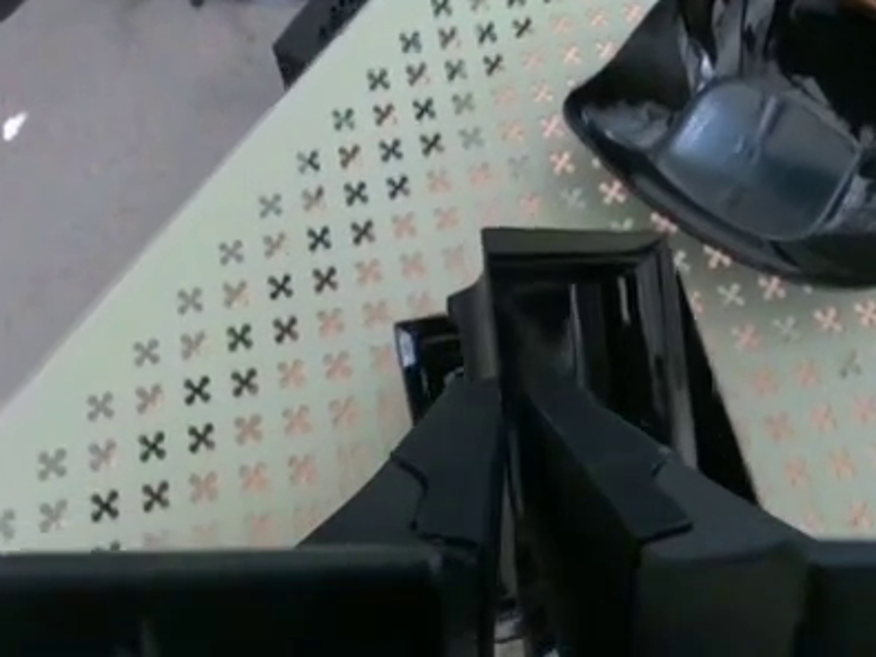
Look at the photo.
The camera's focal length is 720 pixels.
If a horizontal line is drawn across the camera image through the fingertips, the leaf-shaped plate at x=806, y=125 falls above it.
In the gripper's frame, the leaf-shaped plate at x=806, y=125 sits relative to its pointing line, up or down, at 28 mm up.
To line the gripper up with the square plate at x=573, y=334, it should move 13 mm right and 3 mm up.
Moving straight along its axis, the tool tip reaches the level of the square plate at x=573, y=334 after 13 mm.
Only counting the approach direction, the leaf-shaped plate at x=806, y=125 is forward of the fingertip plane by 81 mm.
